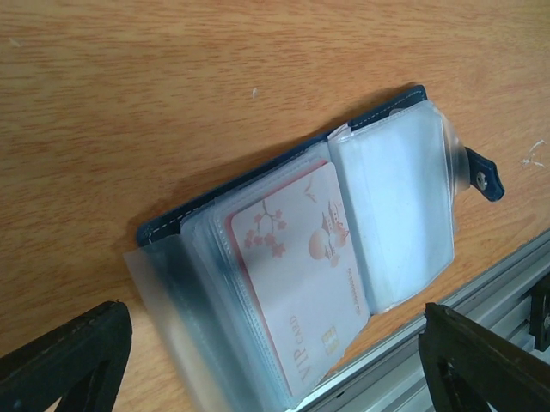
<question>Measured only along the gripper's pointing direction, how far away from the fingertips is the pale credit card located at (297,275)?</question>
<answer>3.5 centimeters.</answer>
